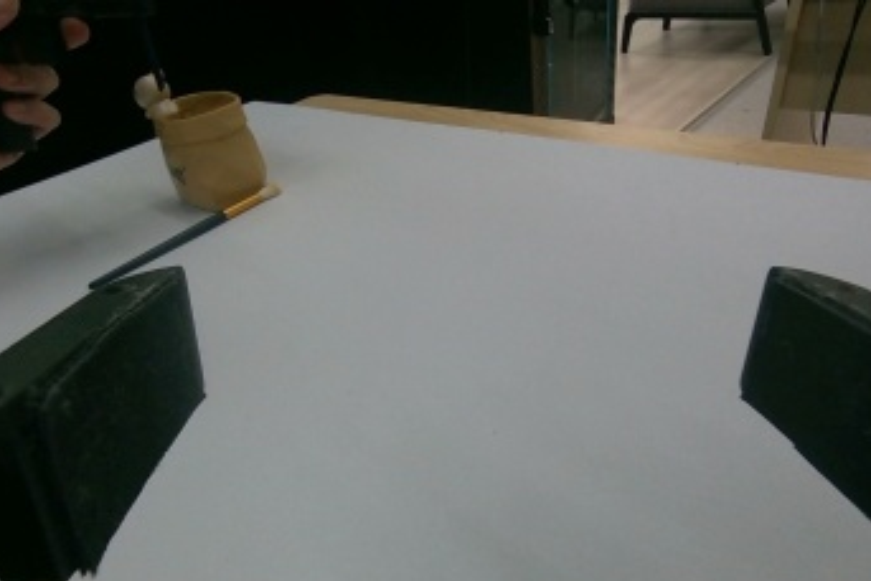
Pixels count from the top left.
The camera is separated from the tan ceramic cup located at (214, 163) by 43 cm.
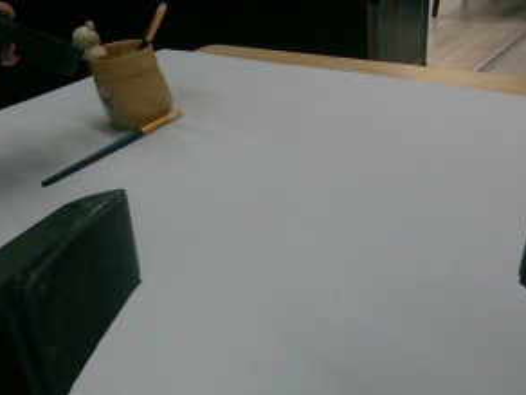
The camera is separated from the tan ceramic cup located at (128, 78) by 40 cm.
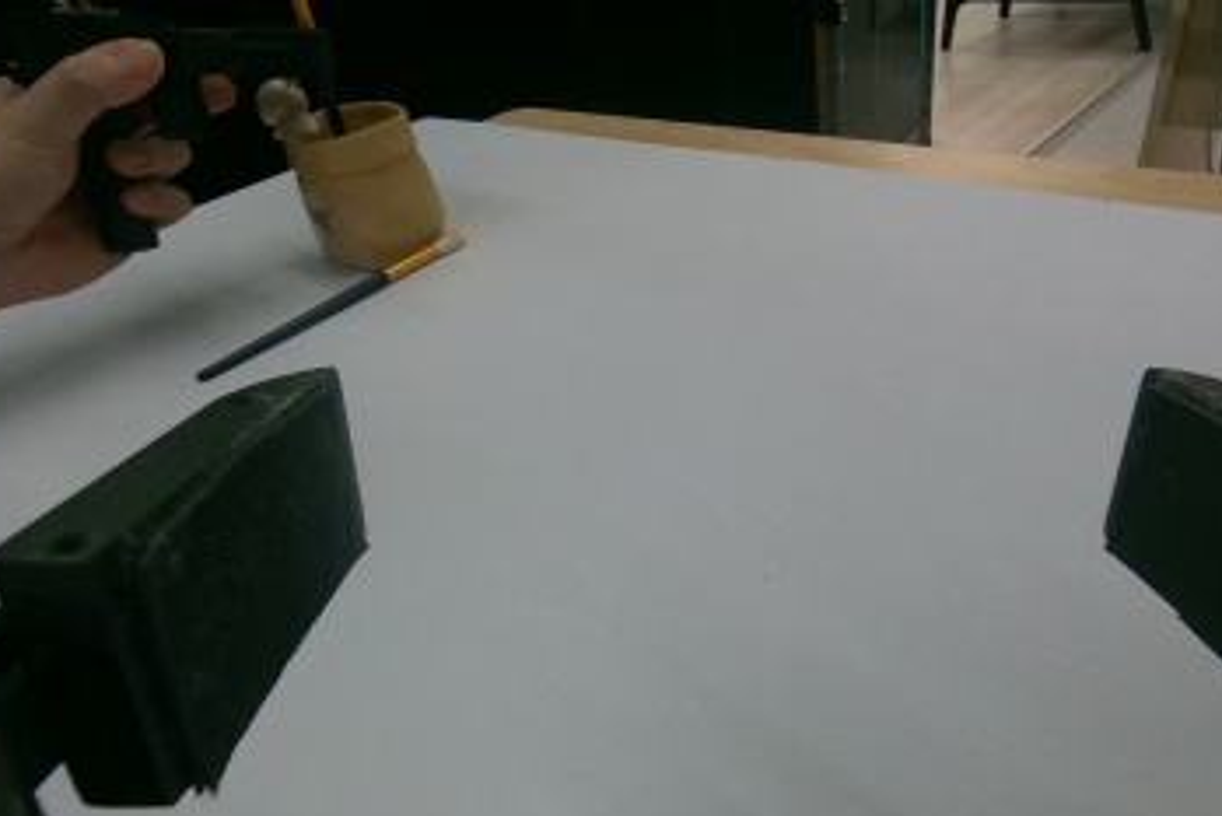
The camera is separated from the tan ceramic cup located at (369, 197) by 42 cm.
